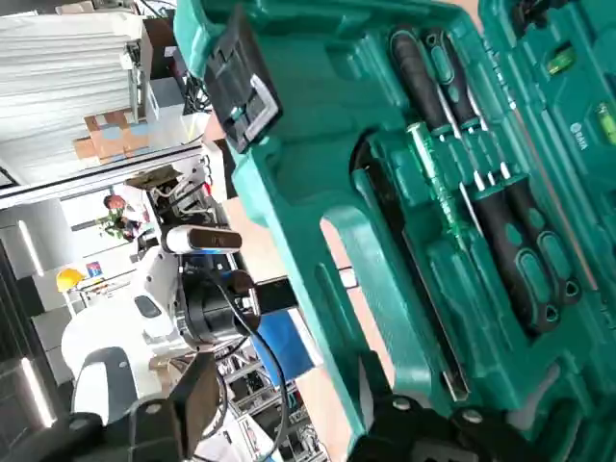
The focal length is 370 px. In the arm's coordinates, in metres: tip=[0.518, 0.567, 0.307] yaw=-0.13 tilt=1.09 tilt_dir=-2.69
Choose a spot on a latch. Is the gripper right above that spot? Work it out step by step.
Latch: at (241, 86)
Going straight down, the gripper lands at: (435, 284)
Offset right in the image ≈ -0.067 m
Offset up in the image ≈ 0.095 m
Image right, in the arm's axes = (cos(yaw), sin(yaw)) = (cos(-0.13), sin(-0.13)) = (0.992, -0.130)
Image up, in the arm's axes = (-sin(yaw), cos(yaw)) = (0.130, 0.992)
Move = offset right × image right + offset up × image up = -0.067 × (0.992, -0.130) + 0.095 × (0.130, 0.992) = (-0.054, 0.103) m
New position = tip + move = (0.518, 0.567) + (-0.054, 0.103) = (0.464, 0.670) m
Distance to move = √((-0.054)² + 0.103²) = 0.116 m
Lined up (within 0.02 m)? 0.116 ≥ 0.02, so no
